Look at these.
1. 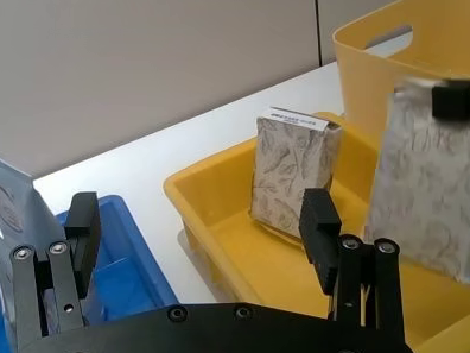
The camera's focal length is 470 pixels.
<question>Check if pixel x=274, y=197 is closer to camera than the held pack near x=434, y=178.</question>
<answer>nope</answer>
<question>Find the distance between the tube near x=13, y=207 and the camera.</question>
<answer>The camera is 27.7 cm from the tube near x=13, y=207.</answer>
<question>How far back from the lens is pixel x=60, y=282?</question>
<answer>Pixel x=60, y=282 sits about 14.2 cm away.</answer>
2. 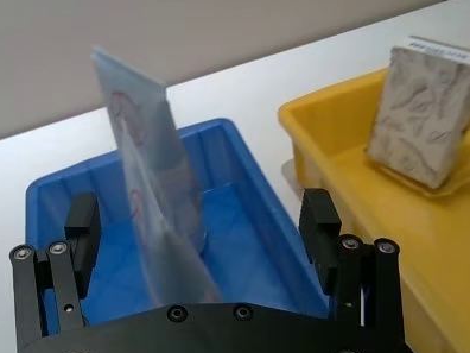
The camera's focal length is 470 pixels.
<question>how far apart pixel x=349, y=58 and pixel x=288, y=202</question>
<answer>~25.1 cm</answer>
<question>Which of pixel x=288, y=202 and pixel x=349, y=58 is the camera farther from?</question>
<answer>I think pixel x=349, y=58.</answer>
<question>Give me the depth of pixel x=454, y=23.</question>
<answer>Looks like 61.1 cm.</answer>
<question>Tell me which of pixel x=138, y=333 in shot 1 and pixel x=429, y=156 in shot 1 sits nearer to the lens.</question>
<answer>That would be pixel x=138, y=333 in shot 1.</answer>
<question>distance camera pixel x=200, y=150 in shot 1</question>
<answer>Somewhere near 57.6 cm.</answer>
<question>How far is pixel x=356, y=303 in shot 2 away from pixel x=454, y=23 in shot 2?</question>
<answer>~57.3 cm</answer>
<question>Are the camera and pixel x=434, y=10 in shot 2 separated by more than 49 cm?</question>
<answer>yep</answer>
